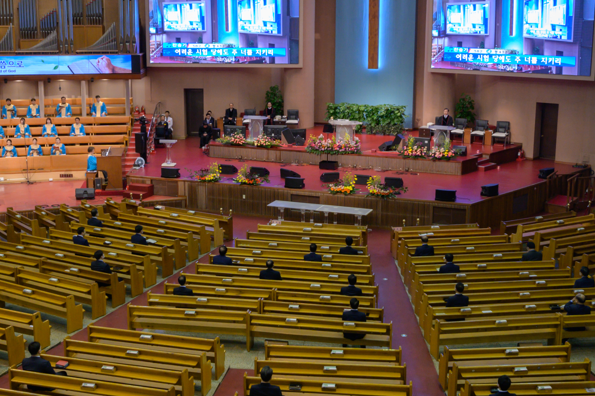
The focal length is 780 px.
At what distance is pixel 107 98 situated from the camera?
2476cm

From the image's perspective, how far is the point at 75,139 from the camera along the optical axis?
22.2 meters

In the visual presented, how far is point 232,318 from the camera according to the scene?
1087 centimetres

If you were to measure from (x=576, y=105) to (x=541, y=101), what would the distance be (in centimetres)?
109

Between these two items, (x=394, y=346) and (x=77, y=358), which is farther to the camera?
(x=394, y=346)

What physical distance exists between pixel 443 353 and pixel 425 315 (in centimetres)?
72

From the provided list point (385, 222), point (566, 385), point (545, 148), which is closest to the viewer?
point (566, 385)

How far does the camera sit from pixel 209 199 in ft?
62.4

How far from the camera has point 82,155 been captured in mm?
21585

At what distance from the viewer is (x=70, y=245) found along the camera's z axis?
14.2m

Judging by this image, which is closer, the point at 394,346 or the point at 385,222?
the point at 394,346

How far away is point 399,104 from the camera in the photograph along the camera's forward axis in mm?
25904

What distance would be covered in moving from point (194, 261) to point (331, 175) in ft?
14.7

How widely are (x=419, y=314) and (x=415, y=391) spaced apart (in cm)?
222

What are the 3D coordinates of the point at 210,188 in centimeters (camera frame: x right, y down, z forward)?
(-210, -23, 1890)

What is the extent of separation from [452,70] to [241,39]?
639 centimetres

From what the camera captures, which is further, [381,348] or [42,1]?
[42,1]

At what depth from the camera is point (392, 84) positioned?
2576 cm

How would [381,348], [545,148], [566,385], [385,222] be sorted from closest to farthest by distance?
[566,385], [381,348], [385,222], [545,148]

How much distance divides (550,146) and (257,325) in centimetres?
1468

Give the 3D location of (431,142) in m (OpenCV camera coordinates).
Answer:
(3.48, -1.46, 20.42)

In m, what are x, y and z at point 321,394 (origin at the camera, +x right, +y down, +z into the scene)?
(0.25, 2.12, 8.54)

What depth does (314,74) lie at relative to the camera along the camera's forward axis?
25962 mm
